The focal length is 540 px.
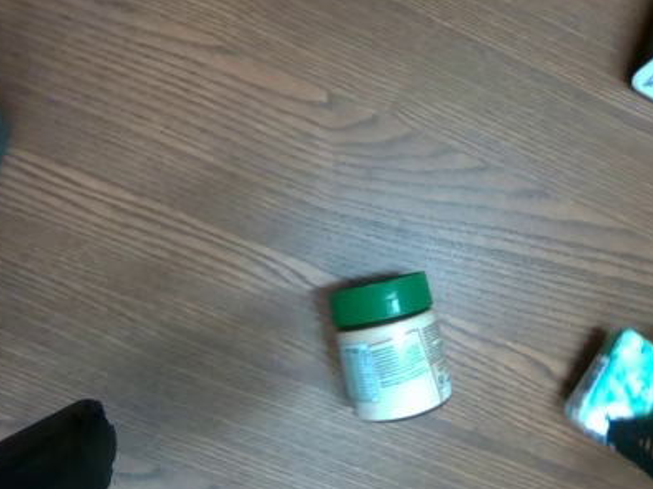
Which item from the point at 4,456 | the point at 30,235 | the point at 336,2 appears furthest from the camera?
the point at 336,2

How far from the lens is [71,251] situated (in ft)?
1.225

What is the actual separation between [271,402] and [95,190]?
18.8 cm

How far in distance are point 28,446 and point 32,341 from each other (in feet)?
1.062

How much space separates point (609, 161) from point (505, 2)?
0.153 metres

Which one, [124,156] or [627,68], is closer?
[124,156]

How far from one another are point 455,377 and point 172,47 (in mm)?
314

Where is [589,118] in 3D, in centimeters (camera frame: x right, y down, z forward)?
(21.4, -10.3, 41.7)

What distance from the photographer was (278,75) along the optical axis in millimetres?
396

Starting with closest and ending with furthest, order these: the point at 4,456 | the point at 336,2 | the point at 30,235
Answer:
the point at 4,456
the point at 30,235
the point at 336,2

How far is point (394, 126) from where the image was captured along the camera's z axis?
40.1 cm

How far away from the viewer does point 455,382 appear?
15.38 inches

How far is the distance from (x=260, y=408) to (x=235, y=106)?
8.41 inches

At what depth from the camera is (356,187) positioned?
1.295ft

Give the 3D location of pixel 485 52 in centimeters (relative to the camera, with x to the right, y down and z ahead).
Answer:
(12.6, -15.2, 41.3)

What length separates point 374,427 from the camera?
38.3cm

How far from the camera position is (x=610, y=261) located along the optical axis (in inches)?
16.12

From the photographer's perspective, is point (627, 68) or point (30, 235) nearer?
point (30, 235)

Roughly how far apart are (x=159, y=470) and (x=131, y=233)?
0.523ft

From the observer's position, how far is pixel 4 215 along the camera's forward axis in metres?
0.371

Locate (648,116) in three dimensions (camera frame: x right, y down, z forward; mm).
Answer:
(269, -107, 422)

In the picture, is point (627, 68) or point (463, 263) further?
point (627, 68)

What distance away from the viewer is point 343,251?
390 millimetres
